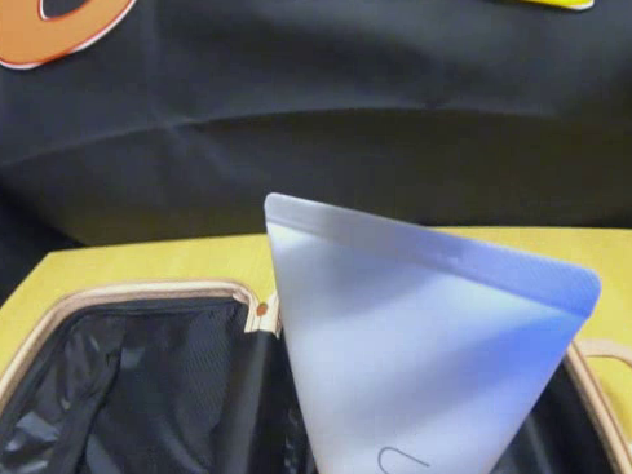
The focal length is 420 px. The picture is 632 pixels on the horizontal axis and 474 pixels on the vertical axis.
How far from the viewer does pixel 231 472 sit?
7.28 inches

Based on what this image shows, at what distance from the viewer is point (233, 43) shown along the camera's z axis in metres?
0.411

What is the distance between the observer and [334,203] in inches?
20.22

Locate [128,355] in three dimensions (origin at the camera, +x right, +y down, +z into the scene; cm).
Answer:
(-16.4, 10.5, 31.1)

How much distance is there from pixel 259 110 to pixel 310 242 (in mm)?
430

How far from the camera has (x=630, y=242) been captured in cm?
45.0

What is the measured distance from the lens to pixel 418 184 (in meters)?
0.486

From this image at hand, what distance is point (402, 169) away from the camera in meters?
0.477

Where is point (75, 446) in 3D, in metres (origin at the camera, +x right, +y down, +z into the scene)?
(-0.190, 0.159, 0.229)

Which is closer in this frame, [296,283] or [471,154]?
[296,283]

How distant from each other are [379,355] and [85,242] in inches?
25.10

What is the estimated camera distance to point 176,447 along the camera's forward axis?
0.748 feet

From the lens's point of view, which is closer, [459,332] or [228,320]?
[459,332]

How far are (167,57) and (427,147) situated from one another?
0.333 m

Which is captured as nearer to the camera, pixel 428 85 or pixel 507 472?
pixel 507 472

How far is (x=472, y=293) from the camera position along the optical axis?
49 millimetres

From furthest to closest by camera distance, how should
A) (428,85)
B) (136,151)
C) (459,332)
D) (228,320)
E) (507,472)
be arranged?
1. (136,151)
2. (428,85)
3. (228,320)
4. (507,472)
5. (459,332)

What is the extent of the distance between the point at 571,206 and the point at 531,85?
0.650ft

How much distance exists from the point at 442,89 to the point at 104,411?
0.473 metres

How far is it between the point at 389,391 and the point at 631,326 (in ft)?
1.325

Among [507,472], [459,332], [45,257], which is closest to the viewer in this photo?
[459,332]

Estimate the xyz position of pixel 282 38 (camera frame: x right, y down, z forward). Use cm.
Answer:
(-4.7, -25.0, 40.4)

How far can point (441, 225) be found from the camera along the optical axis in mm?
520
